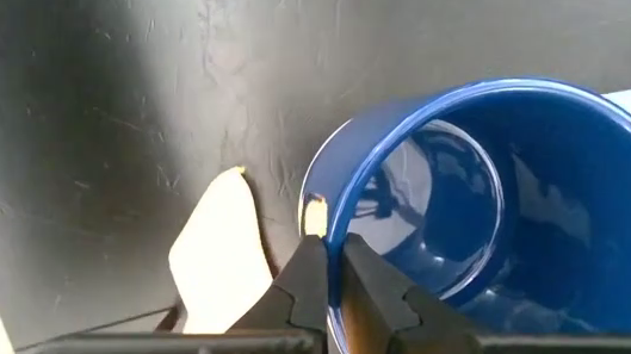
In this picture, how far from the camera is pixel (x=177, y=10)?
a. 26.2 cm
b. 54.5 cm
a. 26.2 cm
distance camera pixel (x=123, y=280)
a. 111.5 cm
b. 54.9 cm
c. 226.7 cm
d. 27.0 cm
d. 27.0 cm
Find the real distance, not the image one, between pixel (x=74, y=323) and pixel (x=177, y=10).
a. 12.0 cm
b. 23.7 cm
b. 23.7 cm
